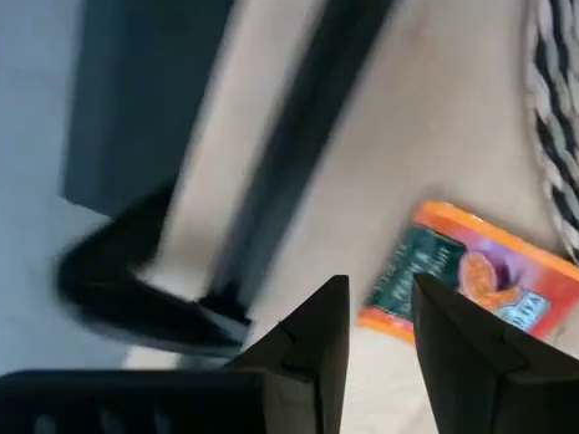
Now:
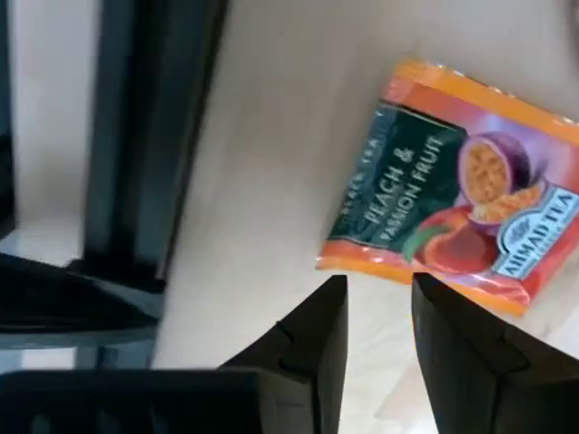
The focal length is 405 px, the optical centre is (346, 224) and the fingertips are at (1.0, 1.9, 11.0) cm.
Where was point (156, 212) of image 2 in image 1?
[253, 273]
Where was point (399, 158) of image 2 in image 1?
[419, 259]
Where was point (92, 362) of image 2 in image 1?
[189, 366]
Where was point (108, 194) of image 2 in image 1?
[230, 257]
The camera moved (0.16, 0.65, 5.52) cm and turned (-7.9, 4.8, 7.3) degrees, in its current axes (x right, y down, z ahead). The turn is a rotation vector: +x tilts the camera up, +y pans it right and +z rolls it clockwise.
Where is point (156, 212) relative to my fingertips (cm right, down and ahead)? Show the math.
Match in image 1: (253, 273)
Lens distortion: small
Corrected for the turn = (253, 273) rotated by (7.9, -4.8, -7.3) degrees = (221, 231)
Parallax in x = 221 - 156 = 65 px
Pixels from centre = 221 - 346 = -125 px
Depth = (focal length * move right - pixels from centre * move ahead) / parallax = (405 * 0.16 - (-125) * 5.52) / 65 = (64.8 - (-690)) / 65 = 754.8 / 65 = 11.6 cm
Right of the camera = (x - centre x) * depth / focal length = (156 - 346) * 11.6 / 405 = -5.4 cm
Down from the camera = (y - centre y) * depth / focal length = (212 - 224) * 11.6 / 405 = -0.3 cm
From the fingertips = (right, down, depth) - fingertips = (-5.4, -0.3, 11.6) - (1.0, 1.9, 11.0) = (-6.4, -2.2, 0.6) cm
Between the fingers? no
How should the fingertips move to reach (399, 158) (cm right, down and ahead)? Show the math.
Match in image 1: (419, 259)
Lens distortion: small
Corrected for the turn = (419, 259) rotated by (7.9, -4.8, -7.3) degrees = (385, 196)
Parallax in y = 196 - 158 = 38 px
Pixels from centre = 196 - 224 = -28 px
Depth = (focal length * move down - pixels from centre * move ahead) / parallax = (405 * 0.65 - (-28) * 5.52) / 38 = (263.25 - (-154.56)) / 38 = 417.81 / 38 = 11.0 cm
Right of the camera = (x - centre x) * depth / focal length = (399 - 346) * 11.0 / 405 = 1.4 cm
Down from the camera = (y - centre y) * depth / focal length = (158 - 224) * 11.0 / 405 = -1.8 cm
From the fingertips = (right, down, depth) - fingertips = (1.4, -1.8, 11.0) - (1.0, 1.9, 11.0) = (0.4, -3.7, 0.0) cm
Between the fingers? no
